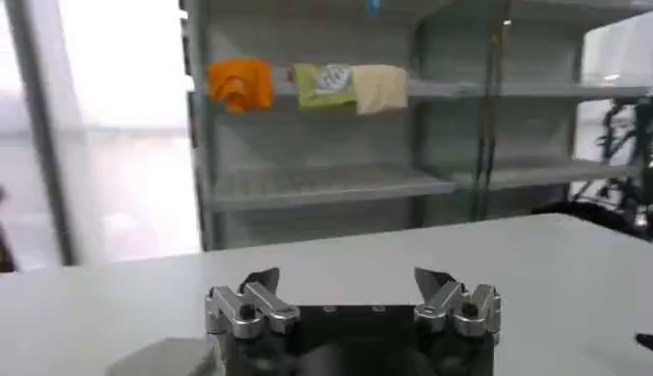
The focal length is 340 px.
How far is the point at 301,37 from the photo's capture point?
4.613 feet

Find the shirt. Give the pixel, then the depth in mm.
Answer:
(164, 358), 324 mm

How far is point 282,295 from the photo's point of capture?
436mm

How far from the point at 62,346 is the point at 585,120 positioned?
7.951 ft

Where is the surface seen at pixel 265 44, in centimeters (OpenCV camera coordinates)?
(-24.3, -59.2, 137.7)

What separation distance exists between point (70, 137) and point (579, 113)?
8.458 ft

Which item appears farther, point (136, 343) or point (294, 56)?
point (294, 56)

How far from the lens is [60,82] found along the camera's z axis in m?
1.400

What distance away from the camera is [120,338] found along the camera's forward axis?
0.357 meters

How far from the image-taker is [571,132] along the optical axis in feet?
6.152

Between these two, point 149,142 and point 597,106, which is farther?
point 597,106

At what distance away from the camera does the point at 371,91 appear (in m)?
1.111

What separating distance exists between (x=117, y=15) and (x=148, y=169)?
2.123 ft

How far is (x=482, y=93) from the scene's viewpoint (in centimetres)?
114.3

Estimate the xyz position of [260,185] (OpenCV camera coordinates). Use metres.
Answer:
(-0.234, -0.012, 1.230)

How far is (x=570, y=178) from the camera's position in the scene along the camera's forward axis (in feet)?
4.792

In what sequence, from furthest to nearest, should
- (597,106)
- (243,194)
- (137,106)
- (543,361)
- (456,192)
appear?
(597,106), (137,106), (456,192), (243,194), (543,361)

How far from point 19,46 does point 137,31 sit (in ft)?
1.440
